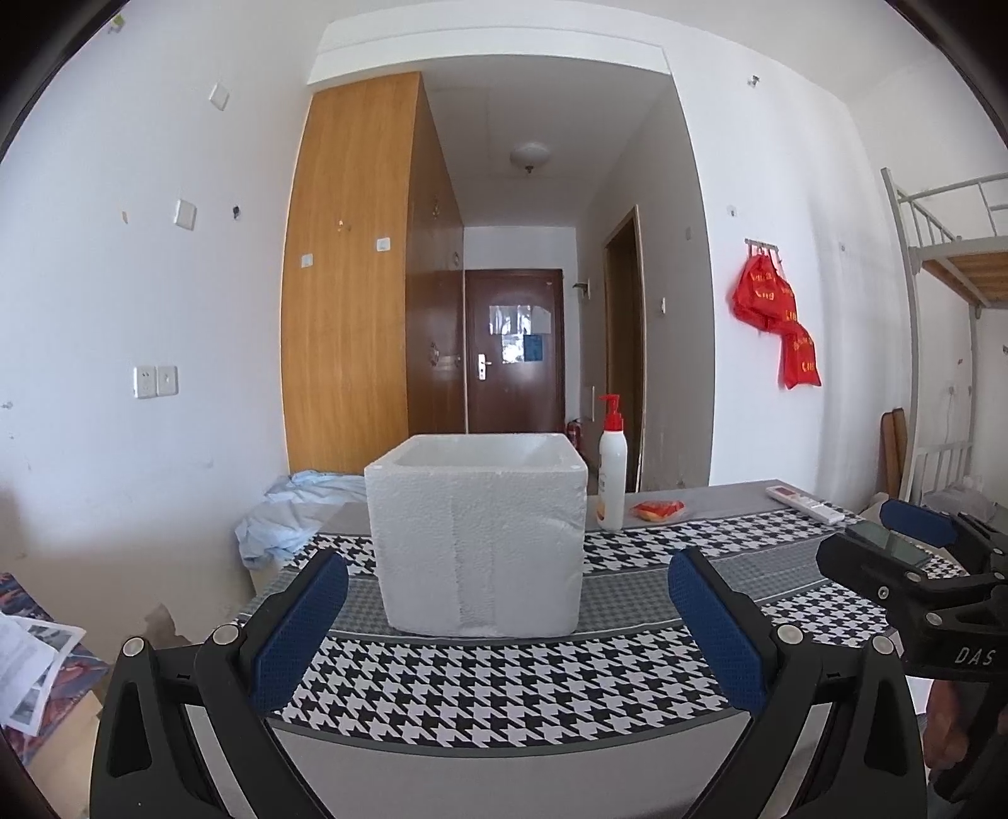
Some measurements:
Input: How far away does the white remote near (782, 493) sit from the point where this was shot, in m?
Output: 0.589
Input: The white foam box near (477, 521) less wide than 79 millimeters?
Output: No
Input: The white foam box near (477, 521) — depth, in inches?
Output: 11.6
